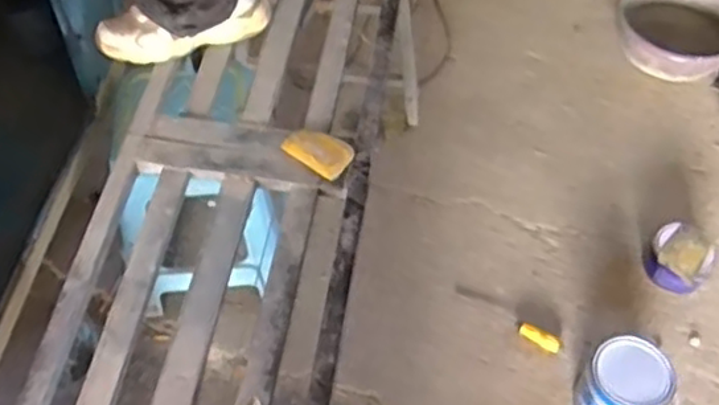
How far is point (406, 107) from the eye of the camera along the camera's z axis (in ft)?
6.919

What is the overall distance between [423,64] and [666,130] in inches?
27.58

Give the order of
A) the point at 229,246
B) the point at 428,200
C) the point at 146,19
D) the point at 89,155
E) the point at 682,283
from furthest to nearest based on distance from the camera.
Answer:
1. the point at 428,200
2. the point at 682,283
3. the point at 89,155
4. the point at 146,19
5. the point at 229,246

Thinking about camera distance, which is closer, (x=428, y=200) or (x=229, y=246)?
(x=229, y=246)

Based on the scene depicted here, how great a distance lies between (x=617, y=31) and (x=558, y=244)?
75.5 cm

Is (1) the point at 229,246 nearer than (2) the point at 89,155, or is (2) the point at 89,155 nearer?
(1) the point at 229,246

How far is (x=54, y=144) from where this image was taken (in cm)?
147.9

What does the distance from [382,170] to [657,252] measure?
689 mm

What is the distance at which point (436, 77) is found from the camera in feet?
7.596

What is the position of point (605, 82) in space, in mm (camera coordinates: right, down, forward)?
(691, -338, 2222)

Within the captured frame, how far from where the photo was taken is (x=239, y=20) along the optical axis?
1.284 metres

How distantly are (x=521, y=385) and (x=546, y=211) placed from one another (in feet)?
1.544

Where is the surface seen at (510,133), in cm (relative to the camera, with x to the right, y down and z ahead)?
(40.1, -18.5, 208.7)

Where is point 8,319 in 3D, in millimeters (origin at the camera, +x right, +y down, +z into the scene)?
(-598, 200, 1283)

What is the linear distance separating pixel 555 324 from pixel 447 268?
275mm

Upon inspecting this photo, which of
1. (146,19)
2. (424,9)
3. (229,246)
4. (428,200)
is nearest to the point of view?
(229,246)

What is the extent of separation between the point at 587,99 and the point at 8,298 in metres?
1.581

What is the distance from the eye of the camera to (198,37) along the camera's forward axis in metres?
1.263

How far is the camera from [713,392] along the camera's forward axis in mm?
1749

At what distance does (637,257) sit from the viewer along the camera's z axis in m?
1.926

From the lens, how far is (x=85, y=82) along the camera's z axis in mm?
1525

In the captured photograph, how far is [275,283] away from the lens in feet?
3.361
